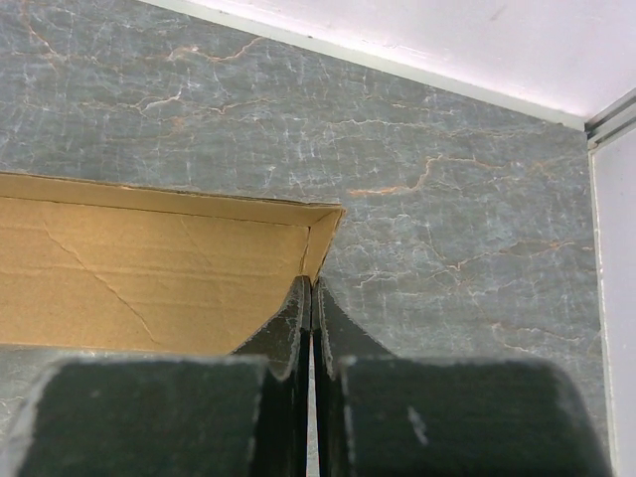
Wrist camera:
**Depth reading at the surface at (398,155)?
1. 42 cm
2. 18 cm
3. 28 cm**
1.

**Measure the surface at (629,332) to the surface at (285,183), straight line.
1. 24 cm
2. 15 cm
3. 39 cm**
3.

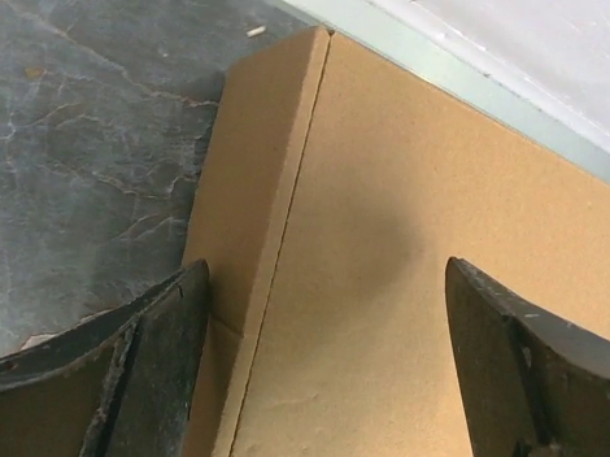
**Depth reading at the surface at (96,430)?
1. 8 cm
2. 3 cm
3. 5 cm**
1.

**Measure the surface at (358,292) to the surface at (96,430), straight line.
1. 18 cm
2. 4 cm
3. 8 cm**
3.

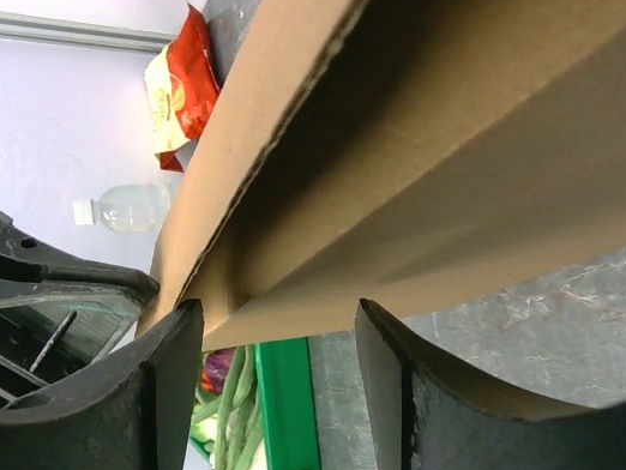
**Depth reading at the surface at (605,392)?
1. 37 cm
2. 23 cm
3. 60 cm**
2.

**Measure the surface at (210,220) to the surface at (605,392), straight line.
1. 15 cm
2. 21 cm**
2.

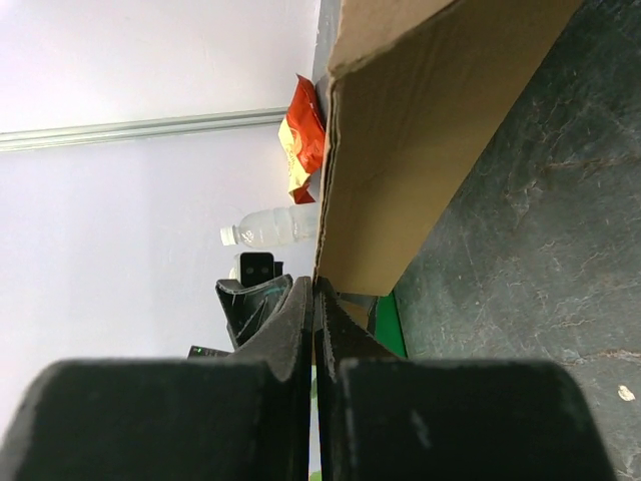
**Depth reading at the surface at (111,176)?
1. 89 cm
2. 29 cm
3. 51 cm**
1.

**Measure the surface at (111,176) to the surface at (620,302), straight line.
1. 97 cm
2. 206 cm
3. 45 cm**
1.

